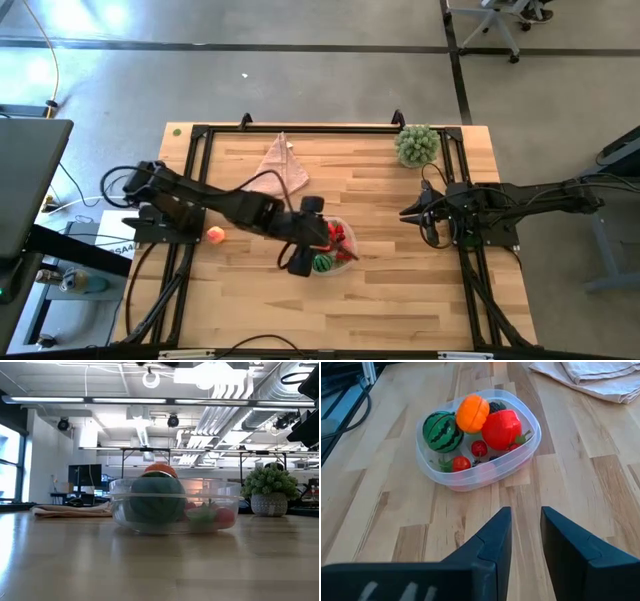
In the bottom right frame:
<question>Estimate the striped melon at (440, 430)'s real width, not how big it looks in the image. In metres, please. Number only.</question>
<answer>0.049</answer>
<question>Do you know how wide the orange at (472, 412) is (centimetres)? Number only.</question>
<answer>3.9</answer>
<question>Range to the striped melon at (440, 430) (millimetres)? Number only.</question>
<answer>302</answer>
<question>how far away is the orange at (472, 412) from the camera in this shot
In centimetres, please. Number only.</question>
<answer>29.2</answer>
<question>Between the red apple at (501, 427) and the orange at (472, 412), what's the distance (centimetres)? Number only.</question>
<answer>4.3</answer>
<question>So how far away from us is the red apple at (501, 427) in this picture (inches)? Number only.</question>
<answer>11.6</answer>
